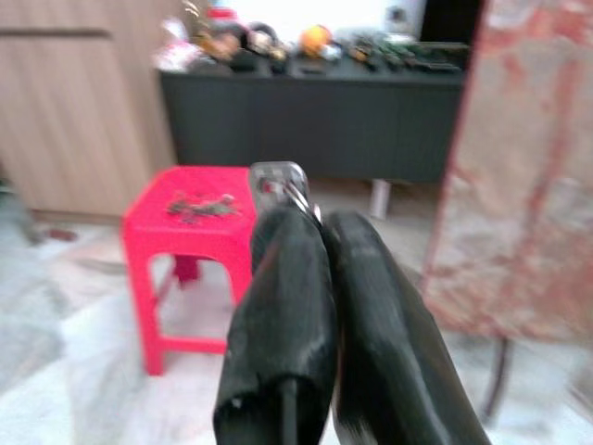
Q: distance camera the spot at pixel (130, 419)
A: 82.0 cm
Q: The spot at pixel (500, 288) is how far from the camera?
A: 66.9 cm
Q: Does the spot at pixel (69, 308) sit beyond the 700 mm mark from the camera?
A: yes
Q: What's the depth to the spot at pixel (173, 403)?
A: 85.6 cm
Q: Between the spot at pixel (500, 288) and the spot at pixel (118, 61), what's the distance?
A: 109.2 cm
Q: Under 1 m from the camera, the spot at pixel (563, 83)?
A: yes
